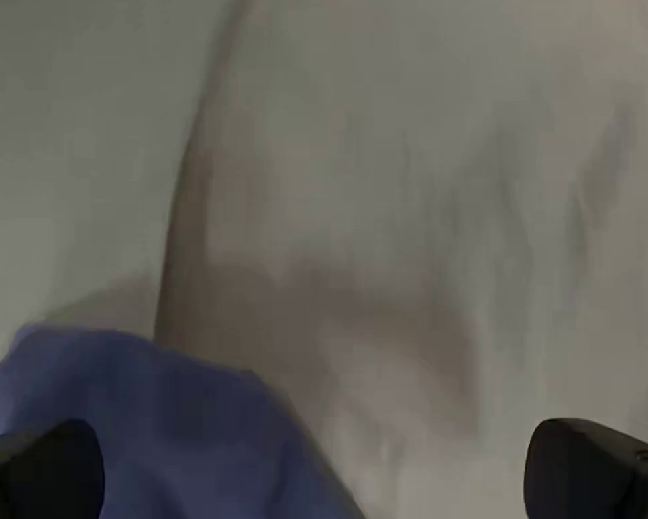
Identify whichever of the point at (220, 354) and the point at (88, 22) lies farther from the camera. Tell me briefly. The point at (88, 22) is the more distant one.
How far is the point at (376, 43) from the point at (634, 334)? Tell me briefly. Roughly 6.8 inches.
Give me the direct distance from the point at (220, 354) to the point at (544, 213). Tell me briefly. I'd say 5.2 inches.
